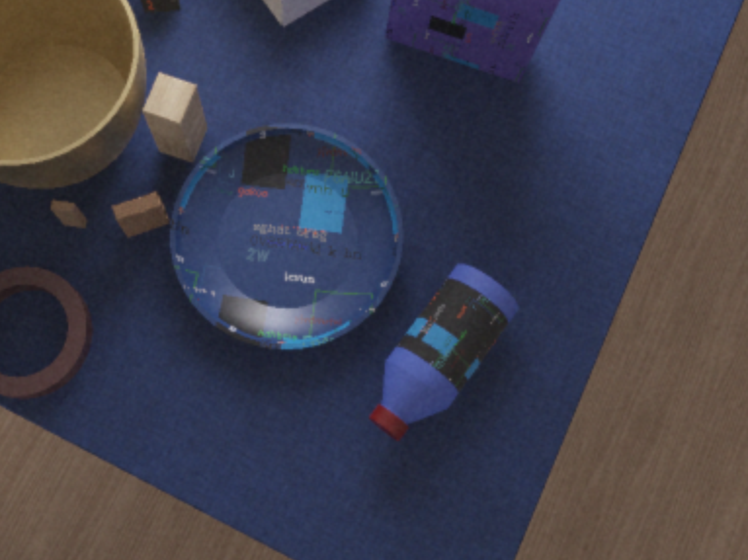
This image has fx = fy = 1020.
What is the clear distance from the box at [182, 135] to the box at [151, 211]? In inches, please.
1.9 inches
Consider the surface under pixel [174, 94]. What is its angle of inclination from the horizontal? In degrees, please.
0°
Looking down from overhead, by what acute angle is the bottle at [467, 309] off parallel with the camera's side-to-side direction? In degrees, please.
53°
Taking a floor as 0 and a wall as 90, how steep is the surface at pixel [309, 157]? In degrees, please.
28°
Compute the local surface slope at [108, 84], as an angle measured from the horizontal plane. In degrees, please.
0°
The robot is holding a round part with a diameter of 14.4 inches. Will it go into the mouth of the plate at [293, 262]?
no
